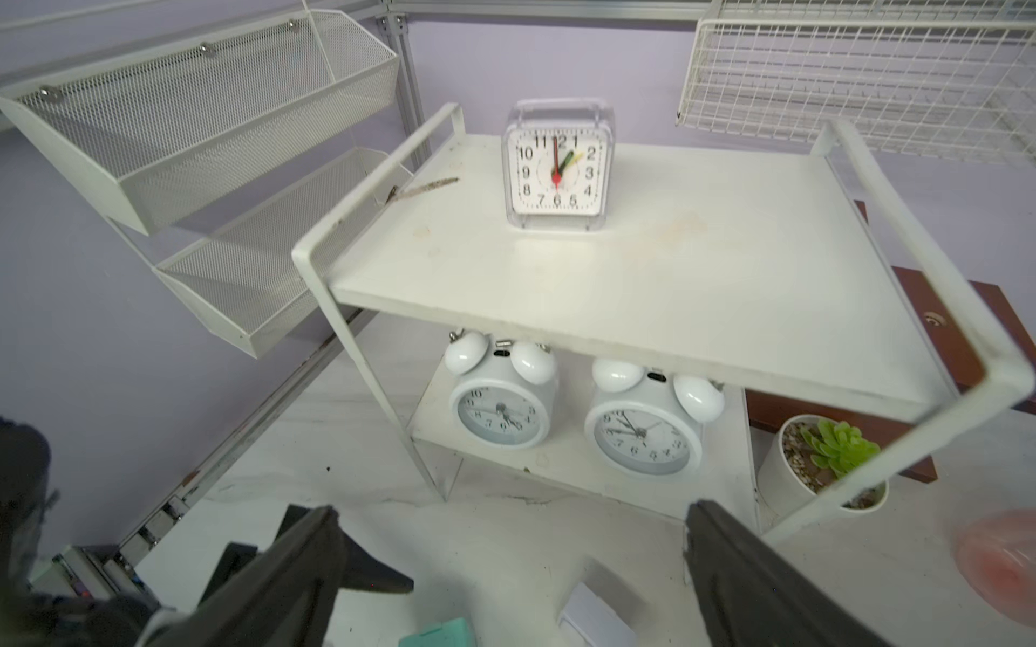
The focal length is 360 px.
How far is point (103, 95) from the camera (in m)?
0.336
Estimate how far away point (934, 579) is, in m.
0.366
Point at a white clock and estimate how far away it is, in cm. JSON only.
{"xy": [559, 136], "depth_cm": 19.0}
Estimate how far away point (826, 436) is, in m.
0.354
